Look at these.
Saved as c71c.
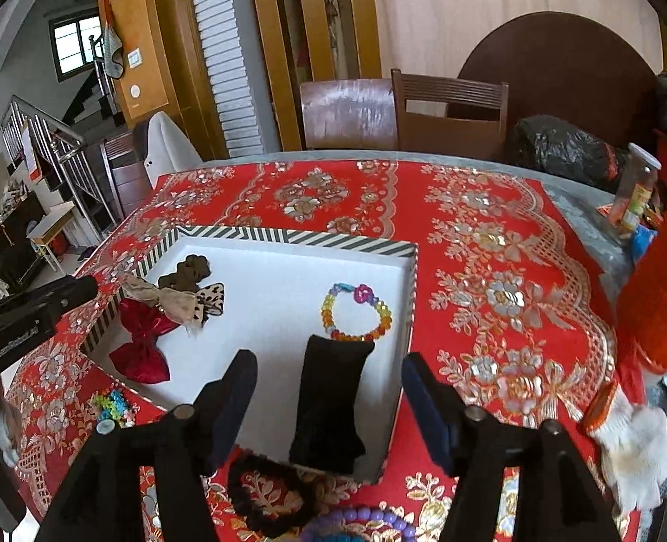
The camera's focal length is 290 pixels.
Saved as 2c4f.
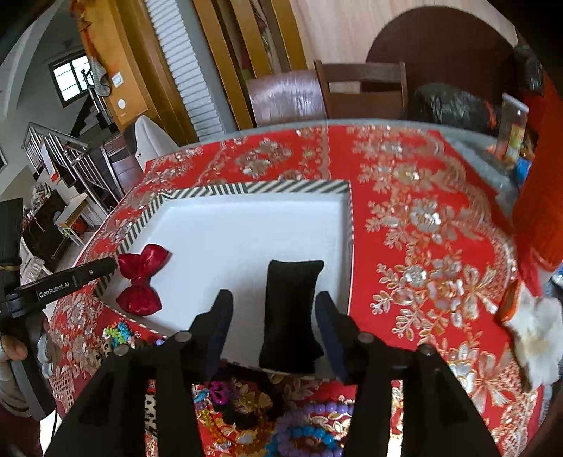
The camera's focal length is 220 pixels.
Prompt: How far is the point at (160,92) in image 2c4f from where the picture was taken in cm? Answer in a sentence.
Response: The camera is 87.6 centimeters from the point at (160,92) in image 2c4f.

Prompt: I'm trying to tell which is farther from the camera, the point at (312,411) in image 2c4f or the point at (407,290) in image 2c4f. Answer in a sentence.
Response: I think the point at (407,290) in image 2c4f.

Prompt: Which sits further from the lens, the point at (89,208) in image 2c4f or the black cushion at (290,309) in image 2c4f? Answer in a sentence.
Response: My answer is the point at (89,208) in image 2c4f.

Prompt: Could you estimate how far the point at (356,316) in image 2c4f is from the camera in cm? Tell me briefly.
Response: 17.9 centimeters from the camera.

